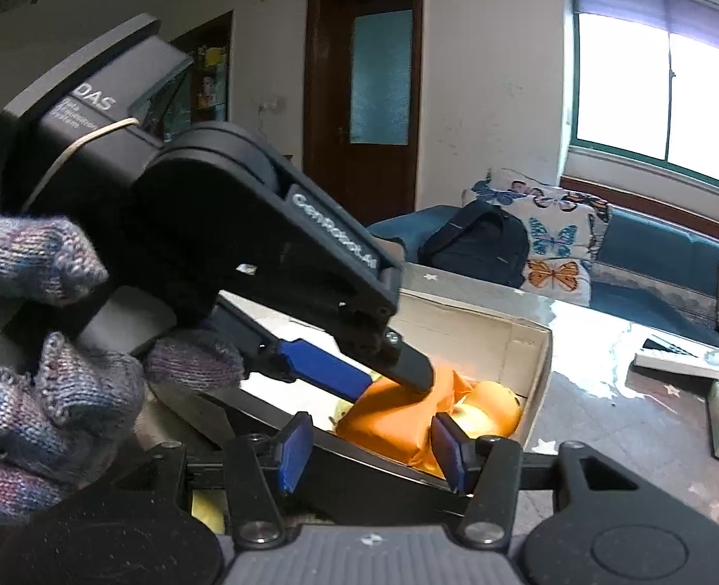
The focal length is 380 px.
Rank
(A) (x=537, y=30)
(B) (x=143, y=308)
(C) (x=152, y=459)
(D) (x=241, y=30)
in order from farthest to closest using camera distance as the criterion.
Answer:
1. (D) (x=241, y=30)
2. (A) (x=537, y=30)
3. (B) (x=143, y=308)
4. (C) (x=152, y=459)

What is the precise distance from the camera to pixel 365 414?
17.7 cm

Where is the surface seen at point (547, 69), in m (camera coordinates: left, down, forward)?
(-0.943, -1.184, 1.549)

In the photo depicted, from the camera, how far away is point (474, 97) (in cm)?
180.0

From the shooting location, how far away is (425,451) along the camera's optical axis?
163 millimetres

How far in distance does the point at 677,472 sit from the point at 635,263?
1.596 meters

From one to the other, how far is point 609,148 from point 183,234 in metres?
2.625

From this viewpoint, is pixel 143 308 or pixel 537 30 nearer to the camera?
pixel 143 308

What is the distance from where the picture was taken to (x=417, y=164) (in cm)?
209.5

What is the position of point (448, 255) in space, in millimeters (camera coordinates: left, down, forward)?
(-321, -136, 1364)

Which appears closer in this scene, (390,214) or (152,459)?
(152,459)

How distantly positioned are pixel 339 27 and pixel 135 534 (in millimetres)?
2933

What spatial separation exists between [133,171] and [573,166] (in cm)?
249.3

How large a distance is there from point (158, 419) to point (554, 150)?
200.4 cm

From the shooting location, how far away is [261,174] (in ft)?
0.302

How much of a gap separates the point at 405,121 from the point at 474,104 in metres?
0.620

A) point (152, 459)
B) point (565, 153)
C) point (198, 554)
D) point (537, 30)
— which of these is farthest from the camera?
point (565, 153)

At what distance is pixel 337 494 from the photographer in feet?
0.561

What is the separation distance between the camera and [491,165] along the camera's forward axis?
1.869 metres

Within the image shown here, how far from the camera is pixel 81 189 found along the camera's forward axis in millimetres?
83

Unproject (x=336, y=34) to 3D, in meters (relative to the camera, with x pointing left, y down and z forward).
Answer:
(0.181, -1.835, 2.247)

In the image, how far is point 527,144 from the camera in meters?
1.739

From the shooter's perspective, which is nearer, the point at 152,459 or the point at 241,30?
the point at 152,459
